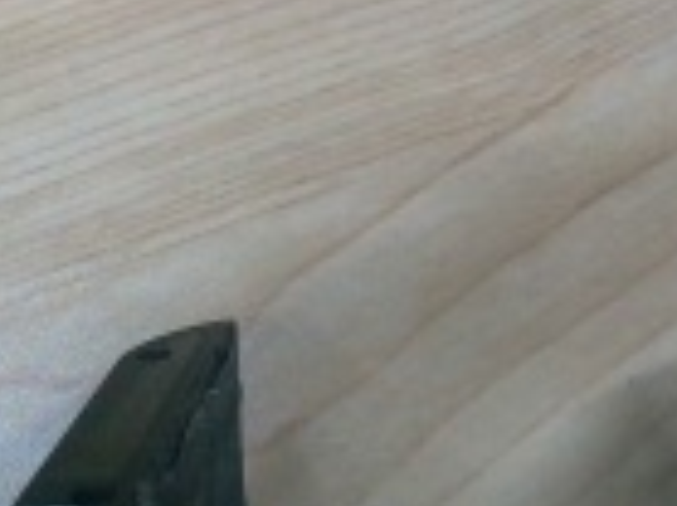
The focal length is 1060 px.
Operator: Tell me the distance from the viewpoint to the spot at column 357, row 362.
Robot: roughly 116 mm
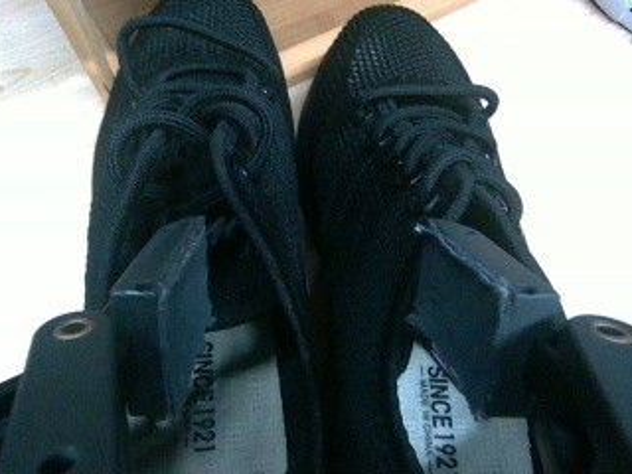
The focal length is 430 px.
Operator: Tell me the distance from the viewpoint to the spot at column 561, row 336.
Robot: roughly 74 mm
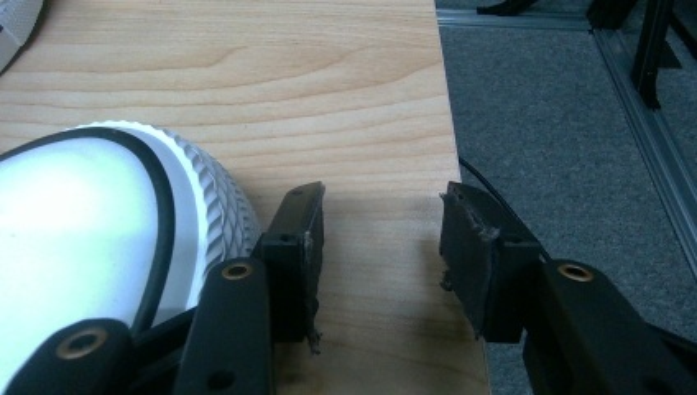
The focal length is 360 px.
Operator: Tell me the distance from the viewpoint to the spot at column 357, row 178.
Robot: roughly 127 mm
